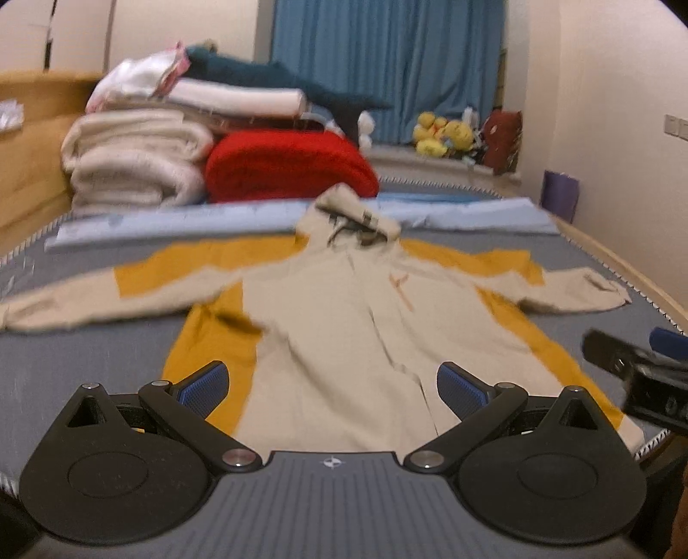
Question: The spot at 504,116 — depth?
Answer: 144.2 cm

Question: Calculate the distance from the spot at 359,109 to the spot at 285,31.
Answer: 124.5 cm

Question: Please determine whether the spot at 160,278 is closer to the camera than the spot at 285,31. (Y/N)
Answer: Y

